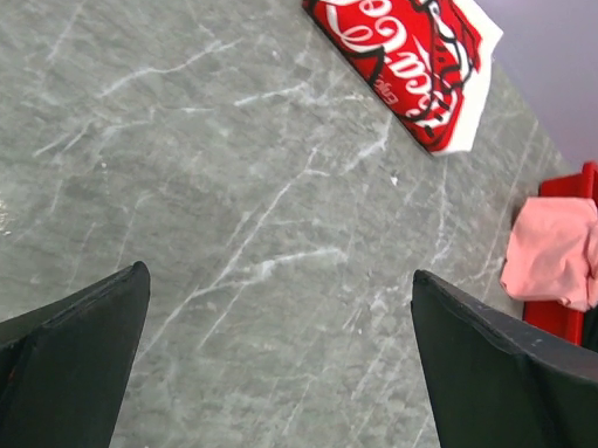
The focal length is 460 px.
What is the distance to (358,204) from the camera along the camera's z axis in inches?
17.25

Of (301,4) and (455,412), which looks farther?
(301,4)

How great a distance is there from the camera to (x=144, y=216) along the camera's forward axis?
30.2cm

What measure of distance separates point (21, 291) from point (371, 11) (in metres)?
0.364

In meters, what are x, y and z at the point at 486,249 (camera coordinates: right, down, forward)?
(0.240, 0.033, 0.588)

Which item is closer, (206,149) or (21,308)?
(21,308)

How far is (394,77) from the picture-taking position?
0.447 meters

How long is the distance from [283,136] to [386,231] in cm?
15.0

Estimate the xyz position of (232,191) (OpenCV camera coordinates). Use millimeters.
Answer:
(-51, -25, 348)

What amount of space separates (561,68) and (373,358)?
0.499 m

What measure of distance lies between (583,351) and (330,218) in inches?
13.04

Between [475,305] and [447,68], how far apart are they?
17.46 inches

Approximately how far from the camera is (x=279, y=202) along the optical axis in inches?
14.83

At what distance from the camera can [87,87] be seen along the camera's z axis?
0.937 feet

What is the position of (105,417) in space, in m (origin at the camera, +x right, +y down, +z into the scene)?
(-0.050, 0.050, 0.118)

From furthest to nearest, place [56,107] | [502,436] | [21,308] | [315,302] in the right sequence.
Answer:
[315,302] → [56,107] → [21,308] → [502,436]

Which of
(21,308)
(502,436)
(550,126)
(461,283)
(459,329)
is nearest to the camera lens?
(502,436)

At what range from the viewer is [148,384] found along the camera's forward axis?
0.294 m

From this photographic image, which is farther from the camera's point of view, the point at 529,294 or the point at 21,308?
the point at 529,294

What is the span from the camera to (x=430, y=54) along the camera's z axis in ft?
1.550

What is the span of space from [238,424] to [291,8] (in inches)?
13.67

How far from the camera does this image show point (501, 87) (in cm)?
65.7

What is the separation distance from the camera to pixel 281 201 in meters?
0.378
